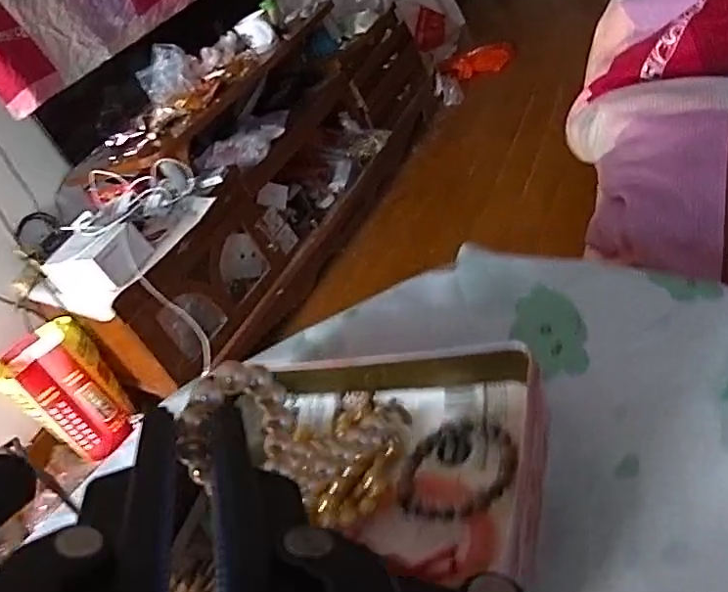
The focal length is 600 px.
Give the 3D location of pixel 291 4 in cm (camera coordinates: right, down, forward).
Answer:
(-19.1, -94.2, 178.3)

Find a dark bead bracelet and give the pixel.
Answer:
(466, 467)

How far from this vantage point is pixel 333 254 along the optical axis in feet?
5.264

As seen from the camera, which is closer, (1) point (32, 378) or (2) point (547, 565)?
(2) point (547, 565)

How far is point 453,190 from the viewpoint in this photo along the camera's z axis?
162.7 centimetres

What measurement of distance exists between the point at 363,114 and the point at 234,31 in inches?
17.90

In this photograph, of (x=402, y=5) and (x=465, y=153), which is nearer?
(x=465, y=153)

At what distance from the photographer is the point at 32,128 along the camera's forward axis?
1.326 meters

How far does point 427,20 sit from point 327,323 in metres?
2.315

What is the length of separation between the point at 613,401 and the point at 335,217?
4.462 feet

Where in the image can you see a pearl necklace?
[260, 388]

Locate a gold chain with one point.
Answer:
(358, 467)

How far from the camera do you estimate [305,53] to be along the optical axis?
65.37 inches

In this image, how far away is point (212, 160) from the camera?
1370mm

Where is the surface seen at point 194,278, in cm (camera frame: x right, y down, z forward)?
(-36.0, -3.7, 124.2)

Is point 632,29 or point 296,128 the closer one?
point 632,29

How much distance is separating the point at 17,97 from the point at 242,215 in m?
0.597

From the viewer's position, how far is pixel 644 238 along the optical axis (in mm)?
448

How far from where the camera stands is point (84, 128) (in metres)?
1.340

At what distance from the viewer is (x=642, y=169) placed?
467 mm

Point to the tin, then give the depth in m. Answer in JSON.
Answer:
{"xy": [515, 388], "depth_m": 0.295}
